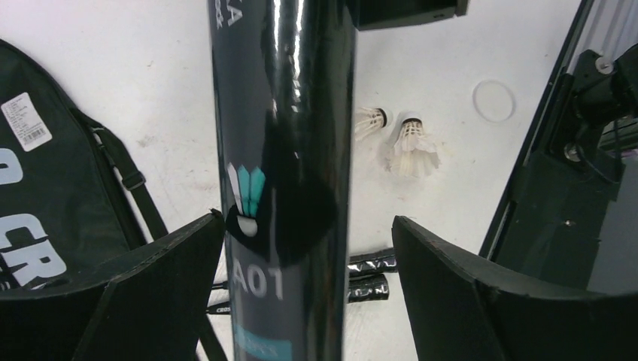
[INFO] the bag seen at (x=69, y=226) separation from fingertips: 342 mm
[INFO] the white shuttlecock seen at (x=413, y=157) along-axis offset from fingertips: 219 mm
[INFO] the long black tube seen at (x=282, y=39) approach depth from the fingertips: 34 mm
[INFO] the white shuttlecock seen at (x=413, y=157) lateral side relative to the gripper: Right
